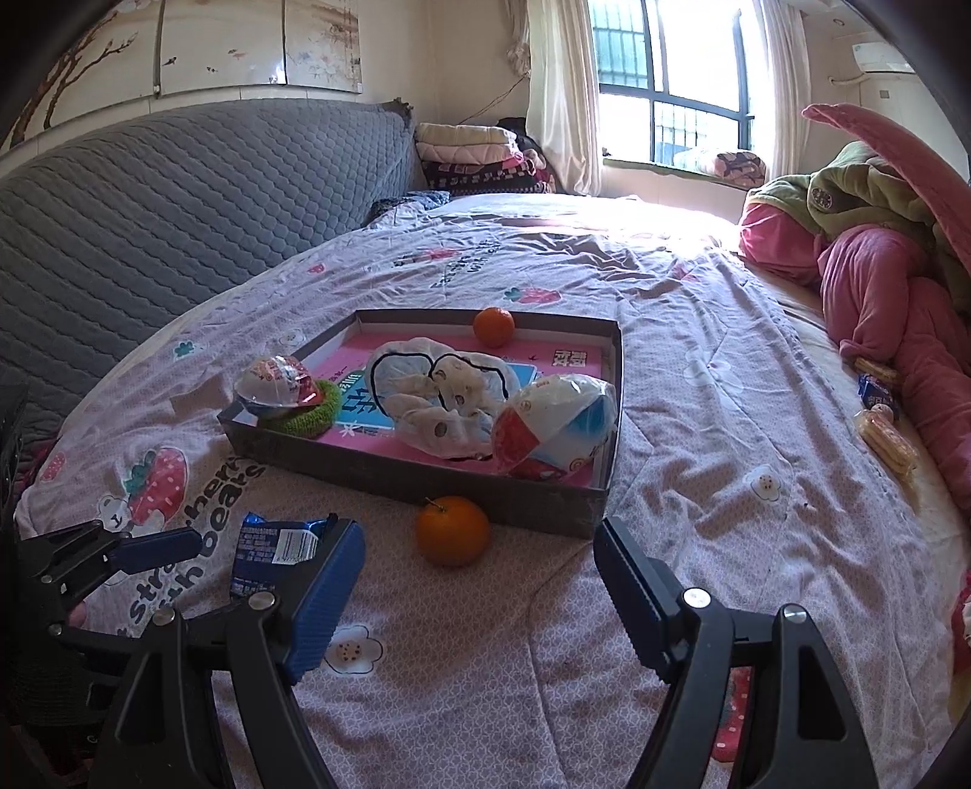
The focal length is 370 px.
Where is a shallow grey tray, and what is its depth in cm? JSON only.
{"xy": [425, 480], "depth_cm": 20.0}
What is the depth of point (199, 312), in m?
0.575
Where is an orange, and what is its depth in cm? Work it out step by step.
Position in the image: (453, 530)
Edges: (416, 538), (491, 526)
Apparent size = √((491 - 416)² + (538 - 526)²) = 76 px
Actual size ≈ 3.8 cm
Depth = focal length · actual size / apparent size = 370 · 3.8 / 76 = 18.5 cm
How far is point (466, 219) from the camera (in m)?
0.902
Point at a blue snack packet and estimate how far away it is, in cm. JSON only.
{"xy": [272, 551], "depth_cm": 17.0}
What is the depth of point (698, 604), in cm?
6.7
